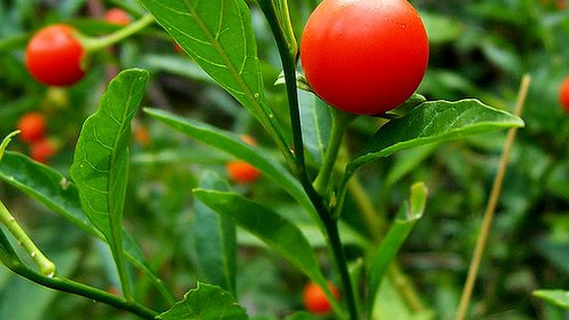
> So how far is the green stem near <117, 34> from the ripe red berry near <364, 49>?
95 millimeters
> Calculate the distance from the red fruit on stem near <55, 56> to the spot at pixel <396, 43>.
107 millimeters
> which is nearer, the red fruit on stem near <55, 56> or the light green leaf near <193, 2>
The light green leaf
> Does the green stem near <117, 34> or the ripe red berry near <364, 49> sit farther from the camera?
The green stem
> For the spot at pixel <523, 169> and the spot at pixel <384, 28>, which is farther from the camera?
The spot at pixel <523, 169>
